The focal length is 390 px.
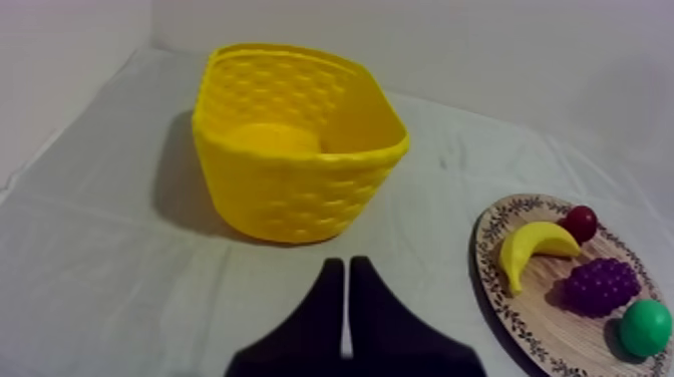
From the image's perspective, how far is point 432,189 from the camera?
1.600 ft

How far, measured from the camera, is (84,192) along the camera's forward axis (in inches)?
13.84

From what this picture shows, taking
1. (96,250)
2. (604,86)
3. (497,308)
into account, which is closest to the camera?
(96,250)

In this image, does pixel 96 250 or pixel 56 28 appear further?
pixel 56 28

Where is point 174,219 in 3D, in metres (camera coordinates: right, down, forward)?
(-0.160, 0.027, 0.357)

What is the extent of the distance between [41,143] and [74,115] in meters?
0.073

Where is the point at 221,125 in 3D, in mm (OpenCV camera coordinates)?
(-141, -80, 455)

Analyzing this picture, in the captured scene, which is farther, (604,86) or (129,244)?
(604,86)

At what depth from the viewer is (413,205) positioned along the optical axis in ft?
1.488

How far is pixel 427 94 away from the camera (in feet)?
2.284

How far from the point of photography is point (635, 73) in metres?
0.612

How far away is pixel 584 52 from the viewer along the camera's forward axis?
1.993ft

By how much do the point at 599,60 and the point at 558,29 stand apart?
4.77 inches

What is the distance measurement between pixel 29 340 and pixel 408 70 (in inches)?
26.63

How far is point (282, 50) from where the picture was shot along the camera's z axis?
0.459 m

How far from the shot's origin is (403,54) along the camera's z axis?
65.3 centimetres

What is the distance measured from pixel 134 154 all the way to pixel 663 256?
0.828 metres

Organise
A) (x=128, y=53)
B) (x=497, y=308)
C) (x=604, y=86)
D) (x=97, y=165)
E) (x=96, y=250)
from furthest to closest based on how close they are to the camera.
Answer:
(x=604, y=86) > (x=128, y=53) > (x=97, y=165) > (x=497, y=308) > (x=96, y=250)

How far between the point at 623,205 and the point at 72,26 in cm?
94.8

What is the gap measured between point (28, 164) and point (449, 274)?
0.502 meters

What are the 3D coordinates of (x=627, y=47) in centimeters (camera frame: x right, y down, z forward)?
(59.1, -29.3, 58.3)

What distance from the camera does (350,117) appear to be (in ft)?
1.508

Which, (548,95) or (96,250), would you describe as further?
(548,95)
